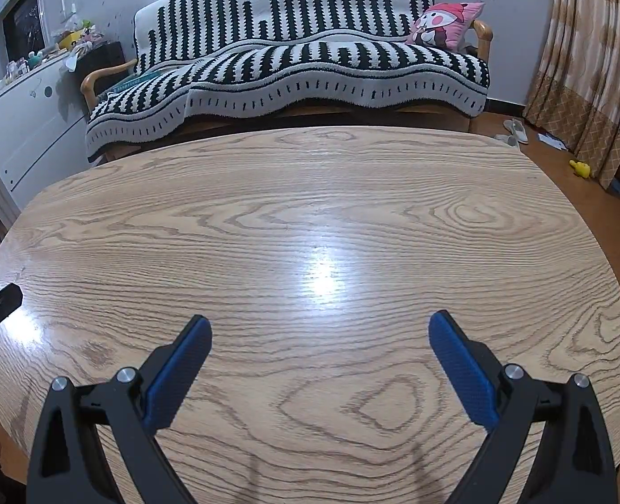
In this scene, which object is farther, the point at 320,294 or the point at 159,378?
the point at 320,294

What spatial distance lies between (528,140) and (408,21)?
1027 millimetres

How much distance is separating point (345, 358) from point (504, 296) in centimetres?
14.9

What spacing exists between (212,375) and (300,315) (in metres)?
0.08

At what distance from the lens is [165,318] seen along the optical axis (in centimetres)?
21.4

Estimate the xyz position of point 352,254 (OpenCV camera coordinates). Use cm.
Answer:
(3.7, 0.2, 24.0)

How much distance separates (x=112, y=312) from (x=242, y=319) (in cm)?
14.7

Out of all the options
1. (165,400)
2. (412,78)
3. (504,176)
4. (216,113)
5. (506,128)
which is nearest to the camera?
(165,400)

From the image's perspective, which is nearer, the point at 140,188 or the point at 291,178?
the point at 291,178

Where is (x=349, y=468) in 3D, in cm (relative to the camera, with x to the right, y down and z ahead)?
(2.3, 13.7, 13.2)

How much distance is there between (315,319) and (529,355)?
0.592 ft

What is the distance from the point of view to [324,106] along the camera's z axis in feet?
2.67

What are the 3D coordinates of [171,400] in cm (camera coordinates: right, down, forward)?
(-4.6, 4.9, 7.2)

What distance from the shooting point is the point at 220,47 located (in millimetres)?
1007

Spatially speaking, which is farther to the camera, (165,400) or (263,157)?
(263,157)

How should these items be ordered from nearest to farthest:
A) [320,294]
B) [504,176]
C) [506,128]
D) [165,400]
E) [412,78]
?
[165,400] < [320,294] < [504,176] < [412,78] < [506,128]

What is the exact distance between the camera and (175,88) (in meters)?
0.75

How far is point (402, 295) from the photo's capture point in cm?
20.9

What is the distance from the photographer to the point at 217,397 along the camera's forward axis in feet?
0.56

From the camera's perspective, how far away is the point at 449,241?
237 mm

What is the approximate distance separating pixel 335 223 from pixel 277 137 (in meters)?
0.21

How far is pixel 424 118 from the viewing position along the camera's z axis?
86.0 cm

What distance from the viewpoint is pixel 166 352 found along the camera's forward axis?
0.272 feet
